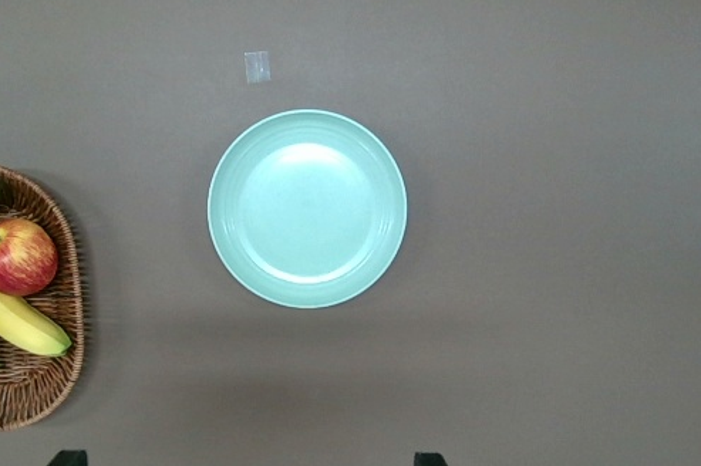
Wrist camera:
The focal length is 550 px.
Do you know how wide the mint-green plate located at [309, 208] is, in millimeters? My estimate is 199 millimeters.
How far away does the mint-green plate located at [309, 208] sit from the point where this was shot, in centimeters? It's about 56.8 centimeters away.
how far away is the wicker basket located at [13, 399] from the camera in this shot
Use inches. Roughly 23.1 inches from the viewpoint.
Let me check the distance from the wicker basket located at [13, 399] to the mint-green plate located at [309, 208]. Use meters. My estimate is 0.377 meters.
